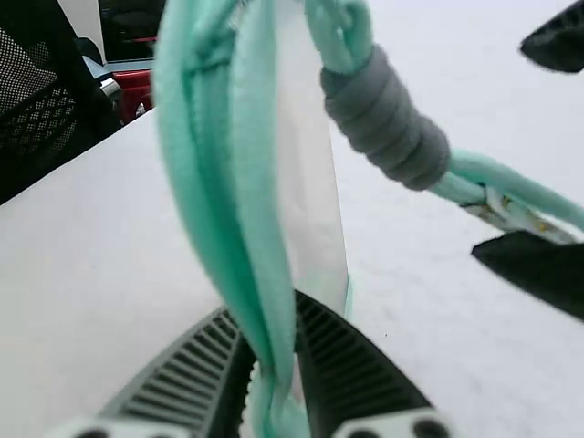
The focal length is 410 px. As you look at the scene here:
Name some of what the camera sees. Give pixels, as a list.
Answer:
- dark mesh chair (41, 82)

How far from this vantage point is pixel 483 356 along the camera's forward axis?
0.226 m

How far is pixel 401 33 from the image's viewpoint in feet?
1.423

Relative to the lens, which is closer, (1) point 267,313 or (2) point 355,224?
(1) point 267,313

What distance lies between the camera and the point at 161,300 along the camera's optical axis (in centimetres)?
28.4

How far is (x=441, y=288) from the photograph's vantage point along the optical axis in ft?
0.835

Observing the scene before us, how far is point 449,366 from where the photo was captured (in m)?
0.226

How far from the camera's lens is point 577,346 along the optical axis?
0.723 ft

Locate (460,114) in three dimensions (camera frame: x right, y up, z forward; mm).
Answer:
(140, 88, 344)

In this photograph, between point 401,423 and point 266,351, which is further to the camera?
point 266,351

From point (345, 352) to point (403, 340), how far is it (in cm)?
11.0

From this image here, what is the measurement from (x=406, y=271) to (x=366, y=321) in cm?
4.4

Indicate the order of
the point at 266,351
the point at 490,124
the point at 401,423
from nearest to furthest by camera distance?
the point at 401,423, the point at 266,351, the point at 490,124

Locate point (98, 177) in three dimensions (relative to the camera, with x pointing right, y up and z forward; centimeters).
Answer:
(-17.9, 3.9, 38.1)

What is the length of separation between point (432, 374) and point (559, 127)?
8.74 inches

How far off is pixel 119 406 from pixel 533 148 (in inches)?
12.46

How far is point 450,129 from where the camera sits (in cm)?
33.6

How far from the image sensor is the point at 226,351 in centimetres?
14.4
